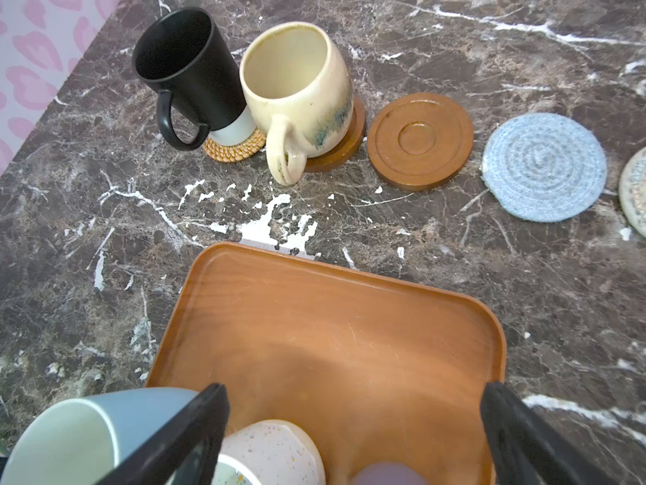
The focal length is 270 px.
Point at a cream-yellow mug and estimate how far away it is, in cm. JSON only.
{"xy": [302, 117], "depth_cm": 23.3}
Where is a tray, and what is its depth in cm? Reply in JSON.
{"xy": [366, 357], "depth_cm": 23.9}
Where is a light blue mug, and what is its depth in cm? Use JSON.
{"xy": [86, 433], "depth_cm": 19.0}
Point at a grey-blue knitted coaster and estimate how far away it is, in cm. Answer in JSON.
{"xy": [544, 165], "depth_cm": 25.6}
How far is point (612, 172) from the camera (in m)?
0.249
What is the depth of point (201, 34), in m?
0.285
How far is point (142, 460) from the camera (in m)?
0.063
